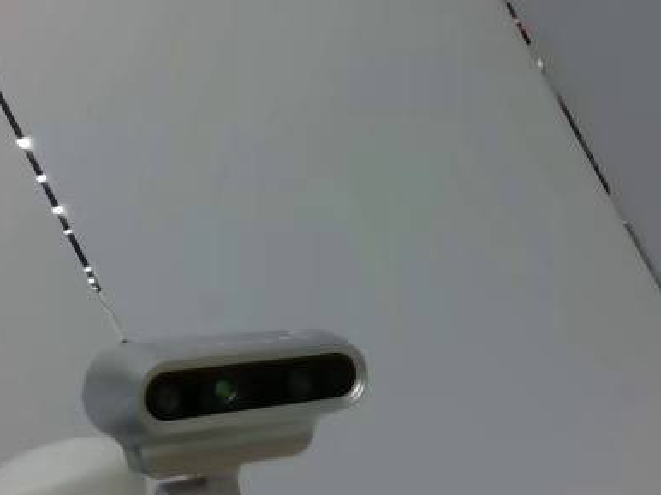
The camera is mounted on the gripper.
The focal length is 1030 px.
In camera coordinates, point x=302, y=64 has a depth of 81cm.
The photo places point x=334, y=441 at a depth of 79cm.
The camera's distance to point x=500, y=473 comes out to 81cm.
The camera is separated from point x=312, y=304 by 80cm.
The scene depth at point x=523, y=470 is 82cm.
